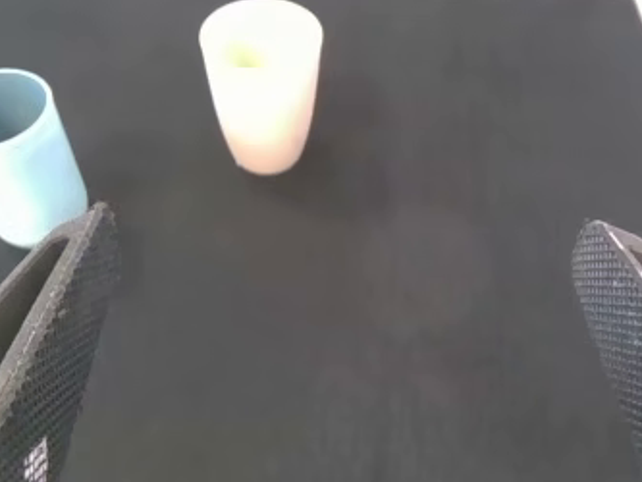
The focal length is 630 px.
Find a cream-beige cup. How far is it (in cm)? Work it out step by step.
Location: (265, 78)
Edge pixels: (209, 86), (317, 86)
Apparent span = 317 − 209 = 108 px
Actual span ≈ 7.1 cm
Distance = focal length × actual span / apparent span = 630 × 7.1 / 108 = 41.4 cm
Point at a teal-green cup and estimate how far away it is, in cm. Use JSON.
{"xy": [6, 149], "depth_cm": 35.1}
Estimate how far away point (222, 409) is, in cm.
36.4
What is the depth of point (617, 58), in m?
0.571
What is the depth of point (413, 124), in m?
0.513
